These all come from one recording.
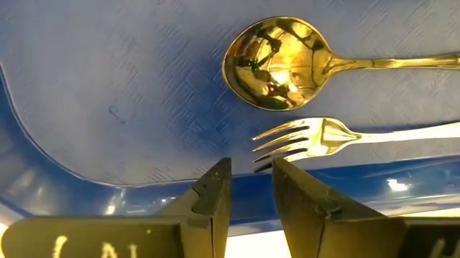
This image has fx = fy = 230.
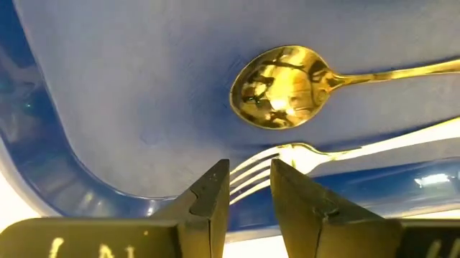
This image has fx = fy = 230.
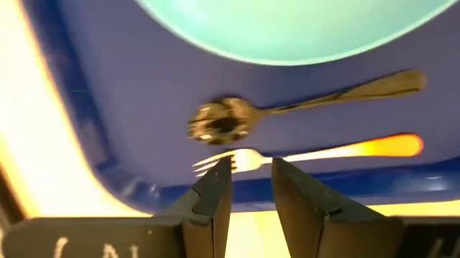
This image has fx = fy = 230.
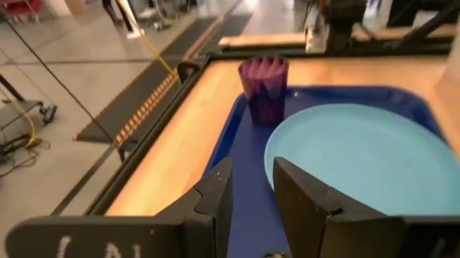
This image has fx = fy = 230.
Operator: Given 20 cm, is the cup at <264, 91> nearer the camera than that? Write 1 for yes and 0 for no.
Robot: 0
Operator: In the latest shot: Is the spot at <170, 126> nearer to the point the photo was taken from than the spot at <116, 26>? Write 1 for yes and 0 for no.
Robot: 1
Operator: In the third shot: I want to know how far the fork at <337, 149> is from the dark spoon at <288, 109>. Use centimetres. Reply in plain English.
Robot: They're about 5.0 cm apart.
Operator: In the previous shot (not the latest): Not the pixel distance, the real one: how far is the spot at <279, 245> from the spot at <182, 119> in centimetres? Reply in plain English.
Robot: The distance is about 14.9 cm.
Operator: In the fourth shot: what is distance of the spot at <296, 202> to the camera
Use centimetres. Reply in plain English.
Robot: Roughly 7.5 cm from the viewpoint.
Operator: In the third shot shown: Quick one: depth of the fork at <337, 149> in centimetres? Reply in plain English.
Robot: The fork at <337, 149> sits about 17.9 cm away.
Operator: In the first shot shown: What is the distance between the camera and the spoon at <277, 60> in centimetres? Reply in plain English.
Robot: Depth: 10.1 cm.
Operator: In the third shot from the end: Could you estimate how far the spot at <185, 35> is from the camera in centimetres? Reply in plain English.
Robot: Estimated at 11.1 cm.
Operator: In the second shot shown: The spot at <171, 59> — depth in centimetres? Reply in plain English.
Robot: Close to 11.4 cm.
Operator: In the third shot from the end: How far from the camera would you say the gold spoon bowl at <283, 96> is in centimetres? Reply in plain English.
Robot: 11.4 cm.
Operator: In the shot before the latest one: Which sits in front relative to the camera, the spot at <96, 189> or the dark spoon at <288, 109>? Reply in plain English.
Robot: The dark spoon at <288, 109> is closer.
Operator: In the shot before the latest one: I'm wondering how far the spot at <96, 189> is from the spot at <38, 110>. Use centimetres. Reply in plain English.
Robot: Around 9.5 cm.
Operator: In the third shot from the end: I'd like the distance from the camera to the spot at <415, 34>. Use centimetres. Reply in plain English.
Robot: 11.4 cm, roughly.
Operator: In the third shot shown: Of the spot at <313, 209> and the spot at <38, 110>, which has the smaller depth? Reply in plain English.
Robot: It looks like the spot at <313, 209> is nearer.
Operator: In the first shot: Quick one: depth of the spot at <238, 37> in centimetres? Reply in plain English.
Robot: 10.0 cm or so.
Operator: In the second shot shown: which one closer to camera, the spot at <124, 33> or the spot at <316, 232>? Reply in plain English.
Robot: The spot at <316, 232> is nearer the lens.
